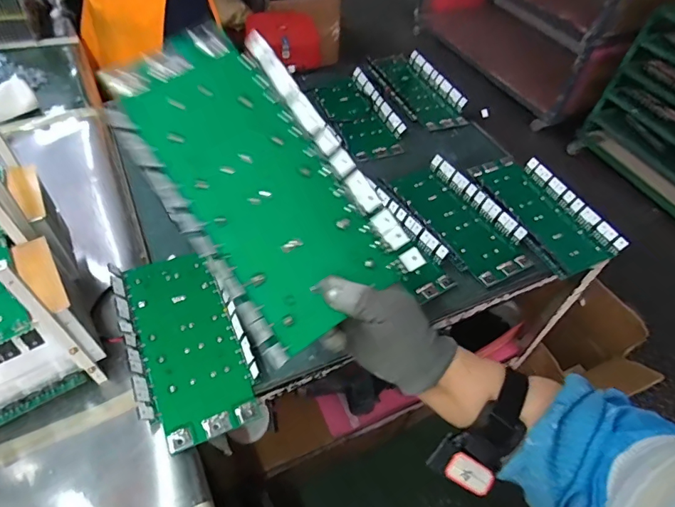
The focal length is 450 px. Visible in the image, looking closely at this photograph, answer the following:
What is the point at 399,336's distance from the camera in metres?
0.378

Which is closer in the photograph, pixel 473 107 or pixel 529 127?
pixel 529 127

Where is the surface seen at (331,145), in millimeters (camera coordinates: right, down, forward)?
(-5, -96, 397)

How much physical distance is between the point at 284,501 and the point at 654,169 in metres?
2.061

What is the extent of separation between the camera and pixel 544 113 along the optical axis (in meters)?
2.353

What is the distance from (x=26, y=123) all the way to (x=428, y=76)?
0.910 m

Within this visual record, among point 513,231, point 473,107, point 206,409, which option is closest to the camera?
point 206,409

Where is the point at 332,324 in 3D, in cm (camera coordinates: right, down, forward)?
(-0.4, 5.9, 37.5)

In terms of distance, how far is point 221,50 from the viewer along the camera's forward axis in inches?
15.90

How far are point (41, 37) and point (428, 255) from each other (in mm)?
1105

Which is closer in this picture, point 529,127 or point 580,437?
point 580,437

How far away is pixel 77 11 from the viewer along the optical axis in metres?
1.341

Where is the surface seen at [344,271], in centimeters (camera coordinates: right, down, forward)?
(0.6, 1.6, 39.1)

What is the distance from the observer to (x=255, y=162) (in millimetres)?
395

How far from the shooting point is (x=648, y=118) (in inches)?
76.83

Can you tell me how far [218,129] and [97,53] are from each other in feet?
3.738

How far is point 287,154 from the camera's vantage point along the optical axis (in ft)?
1.308

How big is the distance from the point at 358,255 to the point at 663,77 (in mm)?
2090

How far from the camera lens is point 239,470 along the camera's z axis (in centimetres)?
85.2

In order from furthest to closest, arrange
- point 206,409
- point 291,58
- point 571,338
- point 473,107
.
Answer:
1. point 473,107
2. point 291,58
3. point 571,338
4. point 206,409

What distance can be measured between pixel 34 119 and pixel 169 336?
2.149ft

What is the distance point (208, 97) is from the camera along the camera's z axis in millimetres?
397

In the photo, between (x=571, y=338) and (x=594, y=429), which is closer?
(x=594, y=429)
